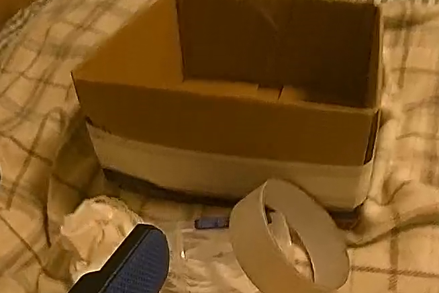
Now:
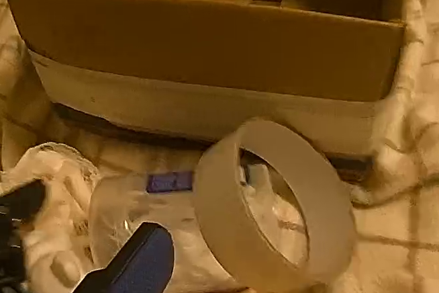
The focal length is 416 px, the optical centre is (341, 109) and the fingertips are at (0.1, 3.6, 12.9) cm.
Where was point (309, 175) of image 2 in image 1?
[312, 222]
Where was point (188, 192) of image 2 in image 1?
[225, 229]
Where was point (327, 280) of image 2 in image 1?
out of view
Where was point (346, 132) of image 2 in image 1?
[338, 189]
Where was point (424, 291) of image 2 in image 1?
out of view
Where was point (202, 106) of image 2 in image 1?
[226, 171]
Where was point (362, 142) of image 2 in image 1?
[351, 197]
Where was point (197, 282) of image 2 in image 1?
out of view
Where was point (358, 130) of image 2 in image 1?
[348, 188]
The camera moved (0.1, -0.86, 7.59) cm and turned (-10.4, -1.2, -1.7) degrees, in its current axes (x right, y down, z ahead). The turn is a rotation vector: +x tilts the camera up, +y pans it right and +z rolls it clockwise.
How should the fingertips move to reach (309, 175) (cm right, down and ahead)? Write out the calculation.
Same point in image 1: (312, 222)
Lens distortion: too large to triangulate
Estimated depth ≈ 22.6 cm
Right of the camera = (x - centre x) * depth / focal length = (309 - 341) * 22.6 / 416 = -1.7 cm
Down from the camera = (y - centre y) * depth / focal length = (175 - 109) * 22.6 / 416 = 3.6 cm
Offset = (right, down, depth) - fingertips = (-1.7, 3.6, 22.6) - (0.1, 3.6, 12.9) = (-1.8, 0.0, 9.7) cm
Would the fingertips close on that exact spot? no
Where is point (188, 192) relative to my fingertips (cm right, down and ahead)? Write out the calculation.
Same point in image 1: (225, 229)
Lens distortion: significant, but it mostly cancels in the depth
Without the rotation = (225, 229) rotated by (10.4, 1.2, 1.7) degrees = (236, 147)
Parallax in x = 236 - 188 = 48 px
Pixels from centre = 236 - 341 = -105 px
Depth = (focal length * move right - pixels from centre * move ahead) / parallax = (416 * 0.1 - (-105) * 7.59) / 48 = (41.6 - (-796.95)) / 48 = 838.55 / 48 = 17.5 cm
Right of the camera ≈ -6.9 cm
Down from the camera ≈ 3.7 cm
Offset = (right, down, depth) - fingertips = (-6.9, 3.7, 17.5) - (0.1, 3.6, 12.9) = (-7.0, 0.1, 4.6) cm
Would the fingertips close on that exact spot? no
